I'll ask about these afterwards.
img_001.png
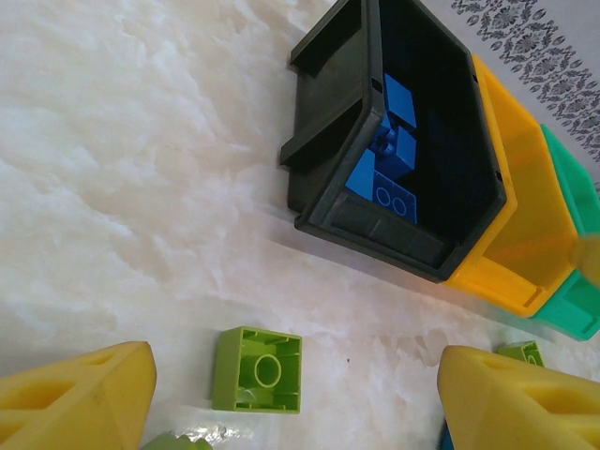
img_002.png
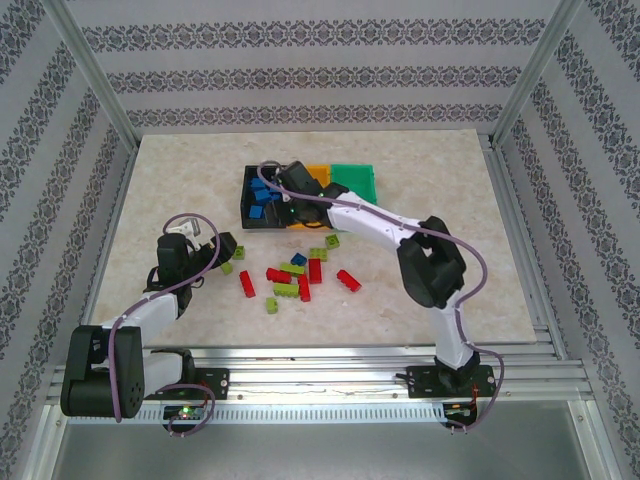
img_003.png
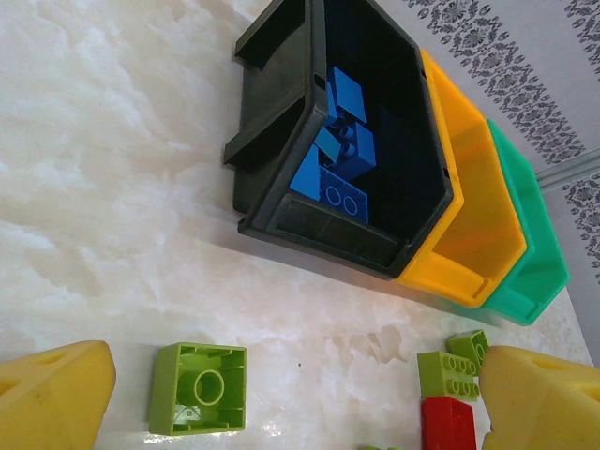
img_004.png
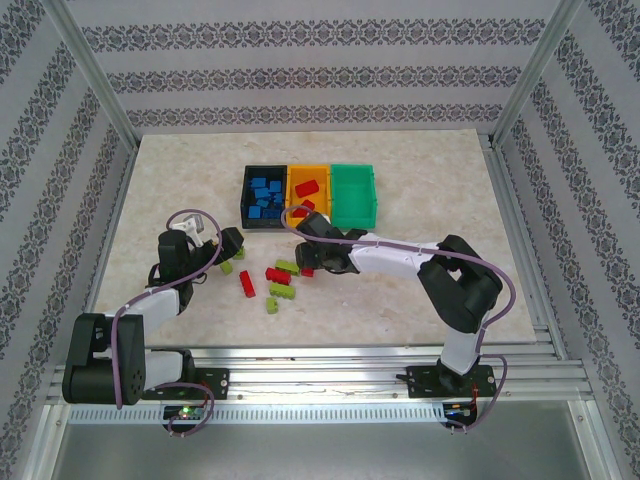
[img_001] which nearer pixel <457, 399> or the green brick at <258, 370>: pixel <457, 399>
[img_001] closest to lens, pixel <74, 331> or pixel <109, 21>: pixel <74, 331>
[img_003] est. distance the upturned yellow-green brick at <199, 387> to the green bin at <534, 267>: 14.9 in
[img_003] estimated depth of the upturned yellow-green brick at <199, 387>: 5.9 in
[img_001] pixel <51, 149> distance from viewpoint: 5.9 in
